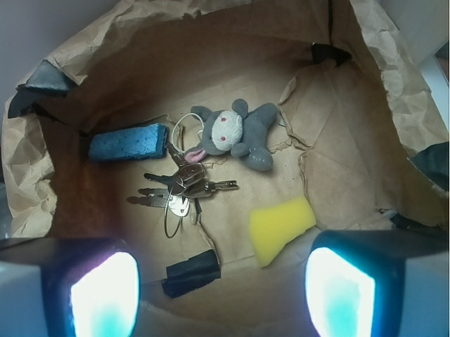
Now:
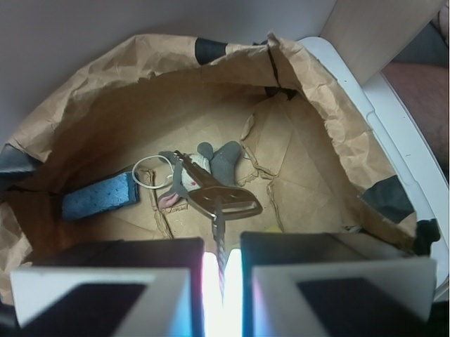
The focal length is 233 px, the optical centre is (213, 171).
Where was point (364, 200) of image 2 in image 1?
[414, 163]
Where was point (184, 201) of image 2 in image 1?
[210, 159]
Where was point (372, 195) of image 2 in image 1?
[424, 159]
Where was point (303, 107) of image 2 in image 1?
[351, 77]
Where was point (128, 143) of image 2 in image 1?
[162, 94]
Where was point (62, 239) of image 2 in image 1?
[85, 180]
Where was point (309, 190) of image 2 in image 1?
[344, 168]
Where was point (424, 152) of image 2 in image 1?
out of view
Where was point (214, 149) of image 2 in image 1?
[249, 110]
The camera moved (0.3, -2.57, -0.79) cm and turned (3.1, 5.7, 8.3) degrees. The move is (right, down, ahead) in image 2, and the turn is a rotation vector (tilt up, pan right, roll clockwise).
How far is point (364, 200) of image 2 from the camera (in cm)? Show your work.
Same point in image 1: (414, 163)
Lens distortion: too large to triangulate
Estimated depth ≈ 11.7 cm
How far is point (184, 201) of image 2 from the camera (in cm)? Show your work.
Same point in image 1: (210, 159)
Lens distortion: small
Corrected for the turn = (210, 159) rotated by (-3.1, -5.7, -8.3) degrees = (186, 174)
Disparity in y = 174 − 201 = -27 px
Pixels from centre = 174 − 171 = 3 px
Depth = (focal length × move down − pixels from centre × move ahead) ÷ disparity = (233 × (-2.57) − 3 × (-0.79)) ÷ (-27) = (-598.81 − (-2.37)) ÷ (-27) = -596.44 ÷ (-27) = 22.1 cm
